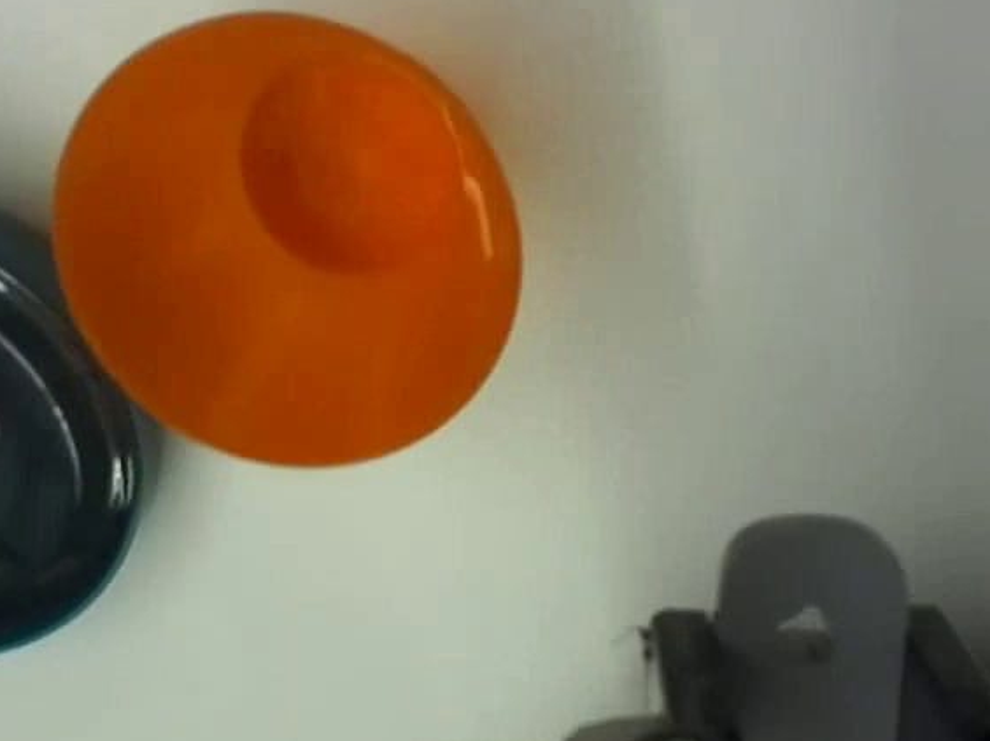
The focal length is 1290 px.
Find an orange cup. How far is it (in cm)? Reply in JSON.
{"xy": [281, 197], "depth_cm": 29.0}
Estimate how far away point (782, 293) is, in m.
0.308
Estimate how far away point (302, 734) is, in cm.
36.9
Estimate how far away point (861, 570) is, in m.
0.157
